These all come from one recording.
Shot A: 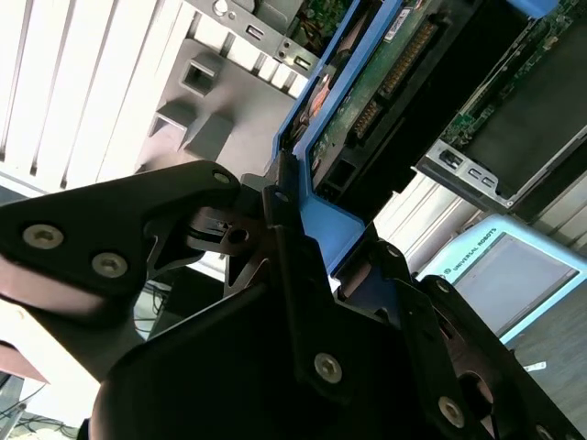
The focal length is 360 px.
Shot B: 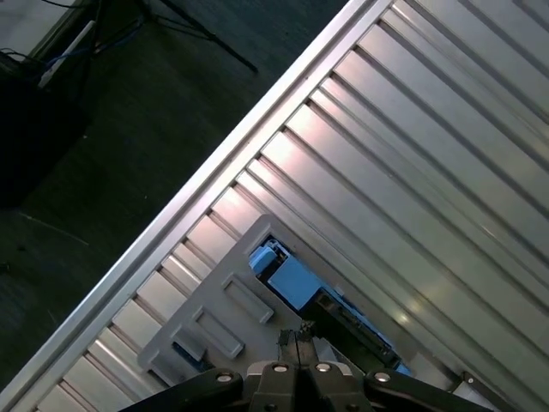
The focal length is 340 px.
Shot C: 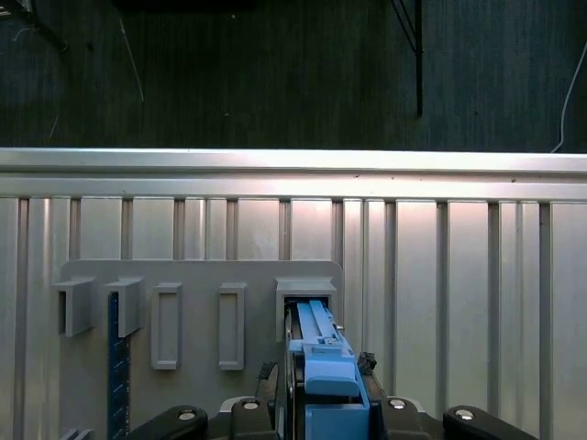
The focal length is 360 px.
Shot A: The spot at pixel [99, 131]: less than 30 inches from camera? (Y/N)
Y
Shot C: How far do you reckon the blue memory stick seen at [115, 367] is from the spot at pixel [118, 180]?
~5.3 inches
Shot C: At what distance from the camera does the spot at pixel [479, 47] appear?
~44.2 inches
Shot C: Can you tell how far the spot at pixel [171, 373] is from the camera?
~10.3 inches
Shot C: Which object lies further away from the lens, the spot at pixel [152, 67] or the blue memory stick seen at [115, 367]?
the spot at pixel [152, 67]
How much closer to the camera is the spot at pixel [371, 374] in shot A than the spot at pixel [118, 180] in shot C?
7.8 inches
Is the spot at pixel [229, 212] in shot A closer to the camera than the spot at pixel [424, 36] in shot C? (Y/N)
Y
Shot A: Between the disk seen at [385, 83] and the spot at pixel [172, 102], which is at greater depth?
the spot at pixel [172, 102]
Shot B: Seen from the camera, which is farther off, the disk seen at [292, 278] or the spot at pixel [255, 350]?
the spot at pixel [255, 350]
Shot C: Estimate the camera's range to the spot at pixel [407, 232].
~10.8 inches
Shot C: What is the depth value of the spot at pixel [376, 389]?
~4.6 inches
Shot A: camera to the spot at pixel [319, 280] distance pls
~3.4 inches
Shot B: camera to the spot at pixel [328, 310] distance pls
~8.1 inches
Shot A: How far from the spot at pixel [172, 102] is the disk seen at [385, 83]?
~14.4 inches
